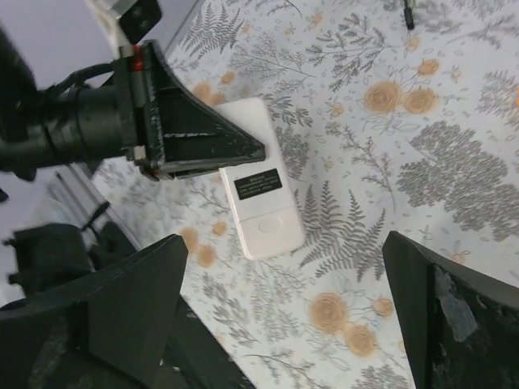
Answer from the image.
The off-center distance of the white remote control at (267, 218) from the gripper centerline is 15 millimetres left.
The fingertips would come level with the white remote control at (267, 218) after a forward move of 89 millimetres.
